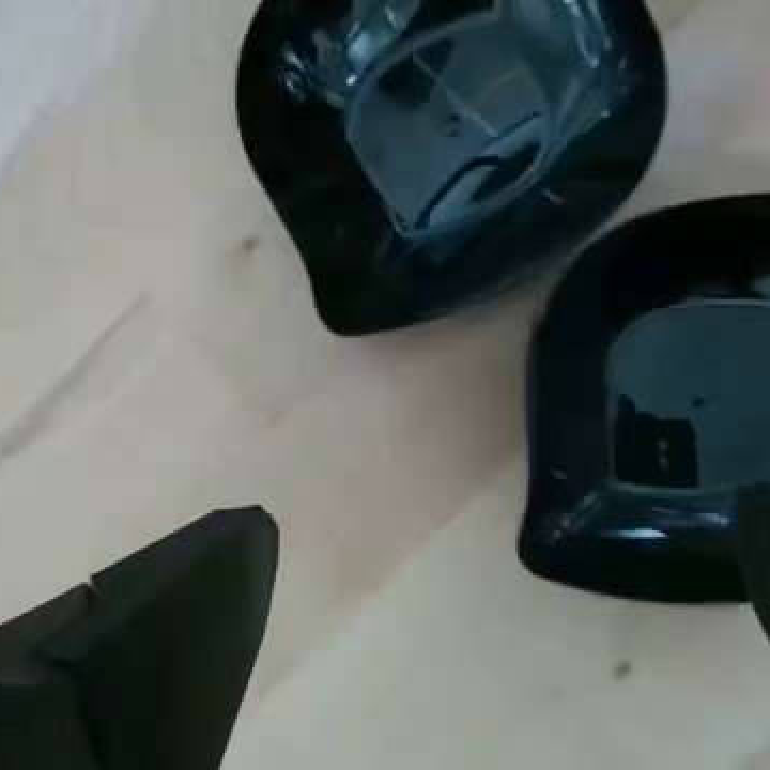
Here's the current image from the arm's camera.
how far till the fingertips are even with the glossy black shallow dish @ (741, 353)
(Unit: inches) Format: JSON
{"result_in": 1.5}
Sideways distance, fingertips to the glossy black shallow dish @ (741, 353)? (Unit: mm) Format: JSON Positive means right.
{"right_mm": 52}
